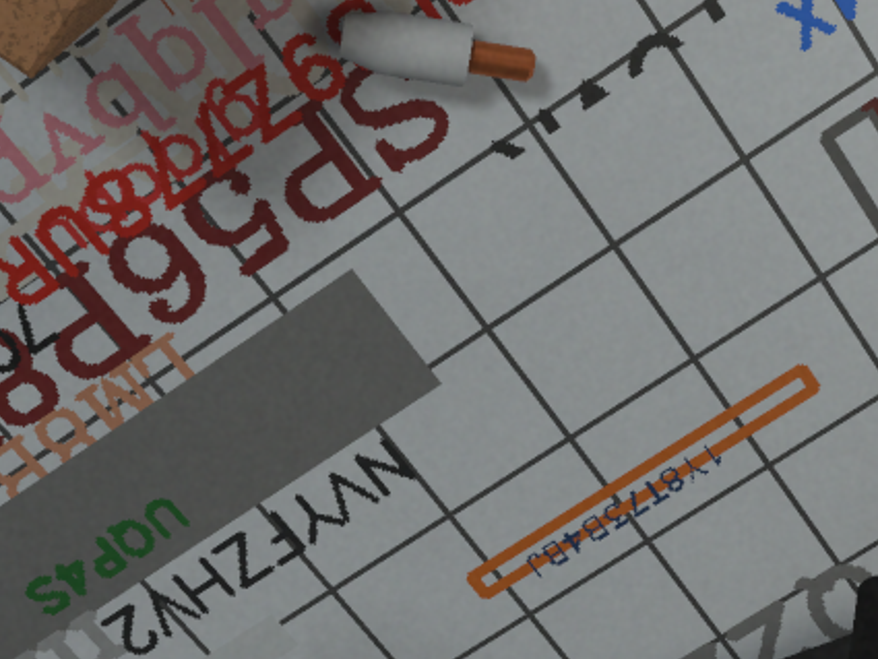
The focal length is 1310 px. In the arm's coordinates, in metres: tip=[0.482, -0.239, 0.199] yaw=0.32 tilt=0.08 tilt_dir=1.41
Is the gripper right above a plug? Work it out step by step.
Plug: at (428, 50)
Spot straight below the gripper: (354, 215)
Error right in the picture: about 0.013 m
Error up in the picture: about 0.030 m
Picture right, in the arm's axes = (cos(yaw), sin(yaw)) = (cos(0.32), sin(0.32)) = (0.949, 0.315)
Picture up, in the arm's axes = (-sin(yaw), cos(yaw)) = (-0.315, 0.949)
Move = error right * picture right + error up * picture up = 0.013 * (0.949, 0.315) + 0.030 * (-0.315, 0.949) = (0.003, 0.033) m
Goal = tip + move = (0.482, -0.239) + (0.003, 0.033) = (0.485, -0.206) m
Distance to move = sqrt(0.003^2 + 0.033^2) = 0.033 m
Lined up (within 0.02 m)? 0.033 >= 0.02, so no
